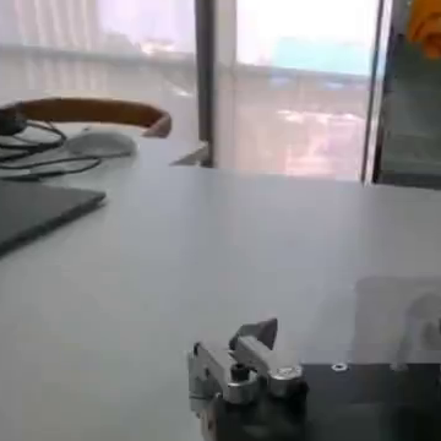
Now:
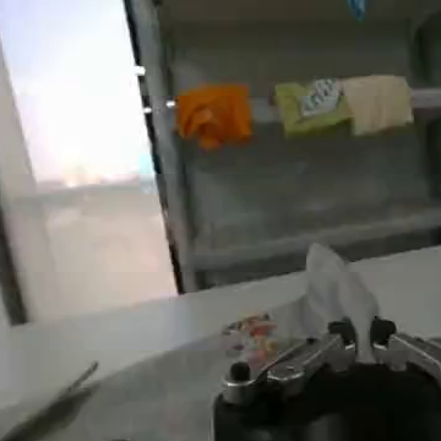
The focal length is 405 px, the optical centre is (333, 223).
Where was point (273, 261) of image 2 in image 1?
[434, 181]
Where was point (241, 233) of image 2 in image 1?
[420, 147]
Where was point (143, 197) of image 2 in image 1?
[328, 89]
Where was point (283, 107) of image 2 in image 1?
out of view
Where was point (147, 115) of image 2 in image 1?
[394, 14]
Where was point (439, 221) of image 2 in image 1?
out of view
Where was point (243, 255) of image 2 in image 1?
[426, 168]
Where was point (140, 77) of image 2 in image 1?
out of view
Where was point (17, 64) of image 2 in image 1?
out of view
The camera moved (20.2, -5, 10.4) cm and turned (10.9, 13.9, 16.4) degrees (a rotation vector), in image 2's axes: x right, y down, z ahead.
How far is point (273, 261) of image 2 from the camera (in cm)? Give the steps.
Same point in image 1: (434, 181)
Lens distortion: small
Corrected for the turn = (434, 181) rotated by (-10.9, -13.9, -16.4) degrees = (330, 246)
Disparity in x = 330 - 273 = 57 px
Pixels from centre = 330 - 333 = -3 px
Depth = (focal length * move right - pixels from centre * move ahead) / disparity = (405 * 20.2 - (-3) * 10.4) / 57 = (8181 - (-31.2)) / 57 = 8212.2 / 57 = 144.1 cm
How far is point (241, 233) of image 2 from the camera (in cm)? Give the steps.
Same point in image 1: (420, 147)
Lens distortion: small
Corrected for the turn = (420, 147) rotated by (-10.9, -13.9, -16.4) degrees = (308, 218)
Disparity in x = 308 - 241 = 67 px
Pixels from centre = 308 - 333 = -25 px
Depth = (focal length * move right - pixels from centre * move ahead) / disparity = (405 * 20.2 - (-25) * 10.4) / 67 = (8181 - (-260)) / 67 = 8441 / 67 = 126.0 cm
